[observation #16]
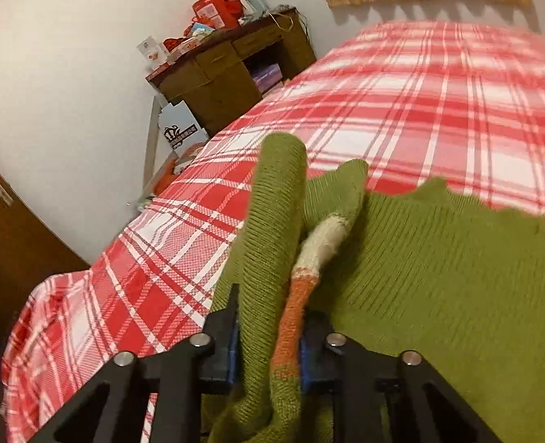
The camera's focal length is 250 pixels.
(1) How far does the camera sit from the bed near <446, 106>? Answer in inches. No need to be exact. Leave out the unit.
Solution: 8
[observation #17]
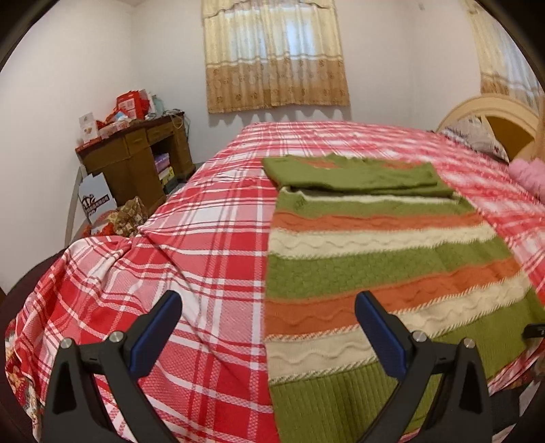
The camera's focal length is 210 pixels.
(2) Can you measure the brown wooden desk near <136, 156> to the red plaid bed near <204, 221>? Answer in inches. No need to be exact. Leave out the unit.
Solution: 59
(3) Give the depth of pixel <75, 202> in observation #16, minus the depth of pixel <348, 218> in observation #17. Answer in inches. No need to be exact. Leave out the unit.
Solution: 39
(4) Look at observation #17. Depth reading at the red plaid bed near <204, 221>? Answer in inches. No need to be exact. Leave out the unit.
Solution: 12
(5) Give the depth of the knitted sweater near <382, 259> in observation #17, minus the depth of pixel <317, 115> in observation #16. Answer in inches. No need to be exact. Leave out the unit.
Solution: -3
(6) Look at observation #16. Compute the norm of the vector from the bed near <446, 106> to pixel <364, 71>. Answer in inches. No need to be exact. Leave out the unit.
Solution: 8
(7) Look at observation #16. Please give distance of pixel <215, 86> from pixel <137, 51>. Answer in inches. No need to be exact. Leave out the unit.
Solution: 30
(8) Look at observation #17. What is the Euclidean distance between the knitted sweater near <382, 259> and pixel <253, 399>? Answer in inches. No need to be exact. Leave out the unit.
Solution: 8
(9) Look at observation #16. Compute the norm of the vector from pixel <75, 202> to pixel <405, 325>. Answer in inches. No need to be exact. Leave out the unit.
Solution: 71
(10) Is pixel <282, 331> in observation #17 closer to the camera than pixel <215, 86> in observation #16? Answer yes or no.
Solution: yes
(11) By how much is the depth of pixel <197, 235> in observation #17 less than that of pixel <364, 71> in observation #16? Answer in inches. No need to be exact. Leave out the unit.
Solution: 4
